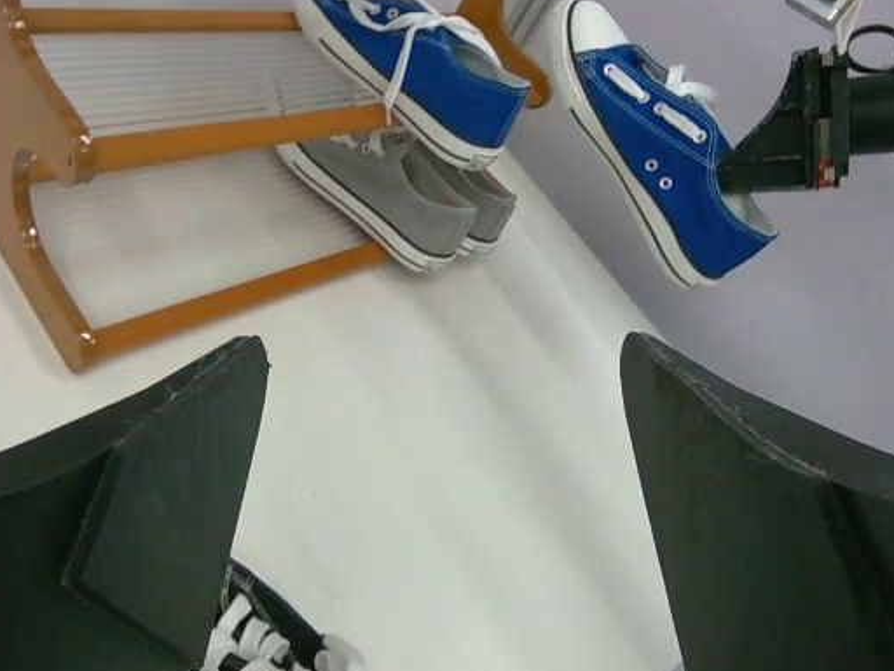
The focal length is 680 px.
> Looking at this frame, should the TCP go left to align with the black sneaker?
Yes.
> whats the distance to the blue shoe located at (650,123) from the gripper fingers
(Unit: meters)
0.406
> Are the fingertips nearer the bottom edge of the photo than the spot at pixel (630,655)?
No.
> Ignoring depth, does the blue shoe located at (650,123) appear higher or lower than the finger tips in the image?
Higher.
